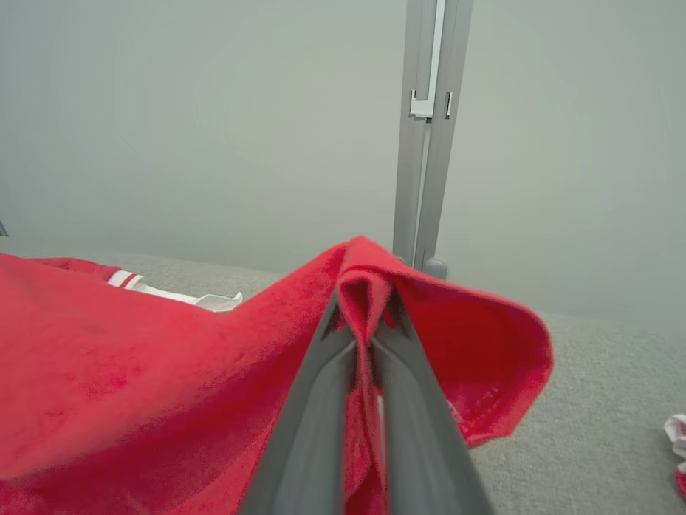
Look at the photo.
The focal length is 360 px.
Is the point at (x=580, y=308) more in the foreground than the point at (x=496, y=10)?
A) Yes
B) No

B

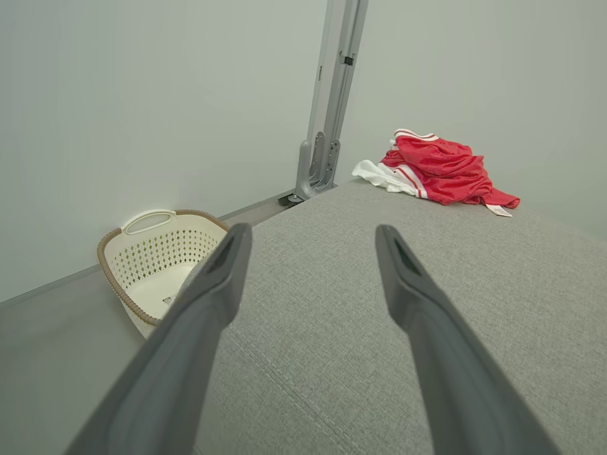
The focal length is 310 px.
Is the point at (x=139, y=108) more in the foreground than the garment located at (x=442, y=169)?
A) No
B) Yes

A

